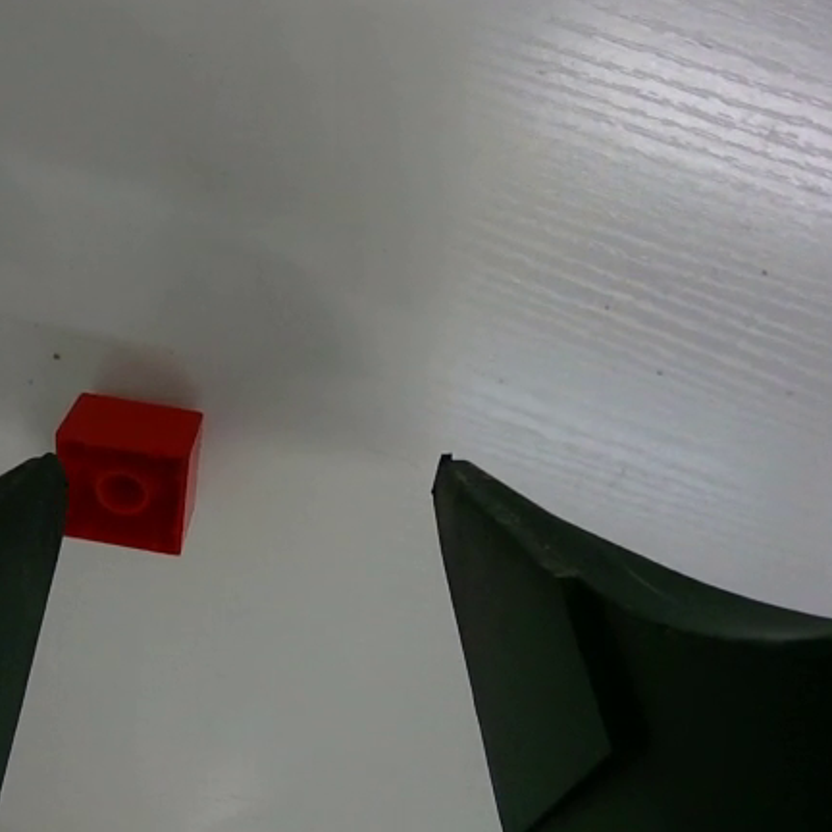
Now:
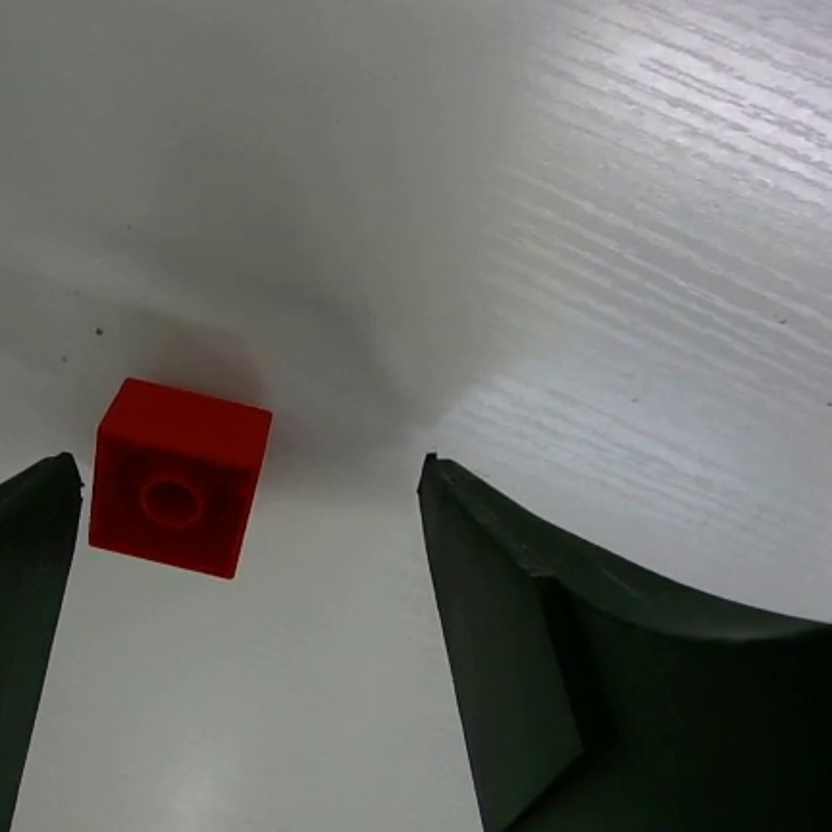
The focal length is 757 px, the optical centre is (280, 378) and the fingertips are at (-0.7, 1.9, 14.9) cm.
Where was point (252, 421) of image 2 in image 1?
[189, 421]
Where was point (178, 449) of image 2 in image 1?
[123, 446]
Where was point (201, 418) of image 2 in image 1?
[144, 421]
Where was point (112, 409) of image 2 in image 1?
[68, 419]
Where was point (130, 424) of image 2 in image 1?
[84, 430]
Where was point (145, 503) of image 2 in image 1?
[100, 495]
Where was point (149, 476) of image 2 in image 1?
[102, 472]
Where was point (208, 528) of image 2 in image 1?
[155, 512]
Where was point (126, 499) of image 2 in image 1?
[86, 493]
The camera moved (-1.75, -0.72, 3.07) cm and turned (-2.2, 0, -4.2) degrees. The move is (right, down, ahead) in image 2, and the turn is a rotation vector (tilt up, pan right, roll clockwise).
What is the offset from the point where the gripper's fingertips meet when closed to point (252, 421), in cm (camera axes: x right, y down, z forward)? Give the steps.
Same point in image 1: (189, 421)
Lens distortion: small
With the camera's turn undone = (189, 421) rotated by (2.2, 0, 4.2) degrees = (187, 385)
Parallax in x = 187 - 252 = -65 px
Pixels from centre = 187 - 280 = -93 px
Depth = (focal length * move right - pixels from centre * move ahead) / parallax = (757 * (-1.75) - (-93) * 3.07) / (-65) = (-1324.75 - (-285.51)) / (-65) = -1039.24 / (-65) = 16.0 cm
Right of the camera = (x - centre x) * depth / focal length = (252 - 280) * 16.0 / 757 = -0.6 cm
Down from the camera = (y - centre y) * depth / focal length = (421 - 378) * 16.0 / 757 = 0.9 cm
From the fingertips = (right, down, depth) - fingertips = (-0.6, 0.9, 16.0) - (-0.7, 1.9, 14.9) = (0.1, -1.0, 1.1) cm
Between the fingers? maybe
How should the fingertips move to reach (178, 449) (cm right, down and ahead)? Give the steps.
Same point in image 1: (123, 446)
Lens distortion: small
With the camera's turn undone = (123, 446) rotated by (2.2, 0, 4.2) degrees = (120, 405)
Parallax in x = 120 - 178 = -58 px
Pixels from centre = 120 - 280 = -160 px
Depth = (focal length * move right - pixels from centre * move ahead) / parallax = (757 * (-1.75) - (-160) * 3.07) / (-58) = (-1324.75 - (-491.2)) / (-58) = -833.55 / (-58) = 14.4 cm
Right of the camera = (x - centre x) * depth / focal length = (178 - 280) * 14.4 / 757 = -1.9 cm
Down from the camera = (y - centre y) * depth / focal length = (449 - 378) * 14.4 / 757 = 1.4 cm
From the fingertips = (right, down, depth) - fingertips = (-1.9, 1.4, 14.4) - (-0.7, 1.9, 14.9) = (-1.2, -0.5, -0.5) cm
Between the fingers? yes
